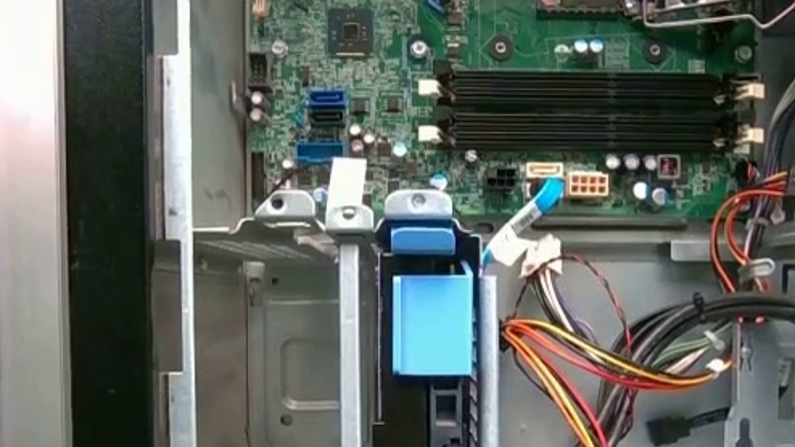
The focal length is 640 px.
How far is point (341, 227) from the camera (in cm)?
16.3
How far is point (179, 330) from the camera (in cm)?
15.6
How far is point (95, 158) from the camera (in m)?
0.145
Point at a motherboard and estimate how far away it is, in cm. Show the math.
Position in the image: (478, 57)
Edges: (248, 69), (752, 69)
Span in pixels = 752 - 248 = 504 px
Real span ~ 24.2 cm
Distance = focal length * real span / span in pixels = 640 * 24.2 / 504 = 30.7 cm
